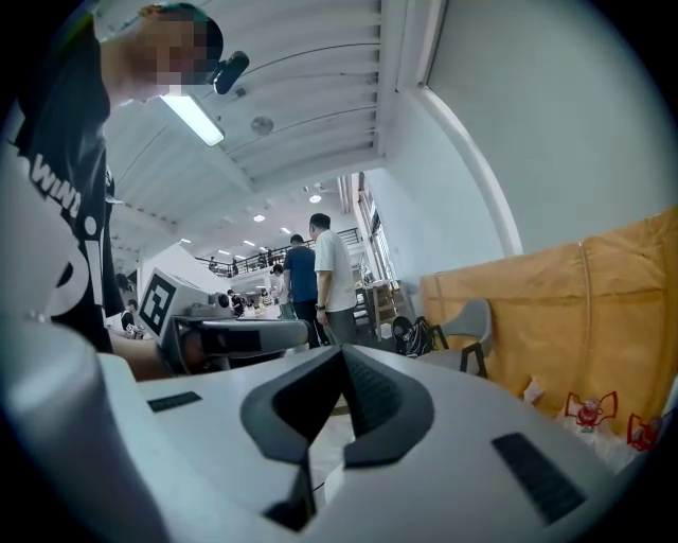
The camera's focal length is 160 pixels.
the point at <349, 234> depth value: 508.3 centimeters
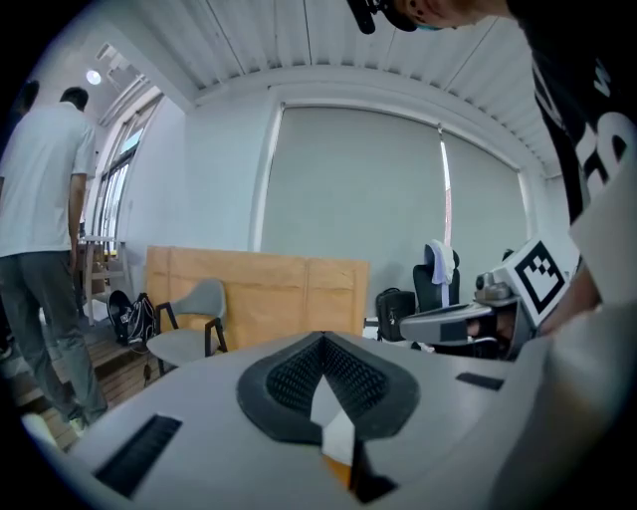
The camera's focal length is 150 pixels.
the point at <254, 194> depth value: 106.2 centimeters
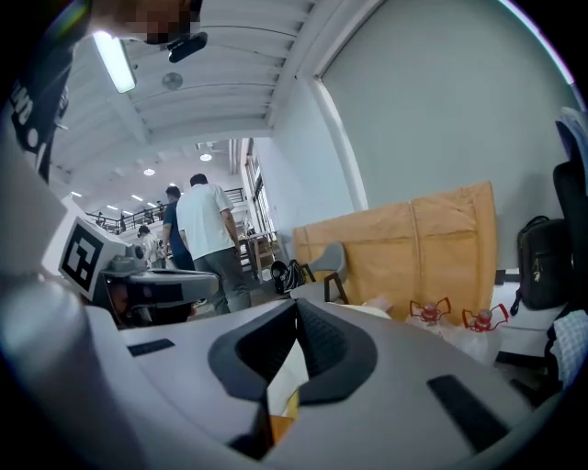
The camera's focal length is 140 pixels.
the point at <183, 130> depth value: 145.6 centimeters
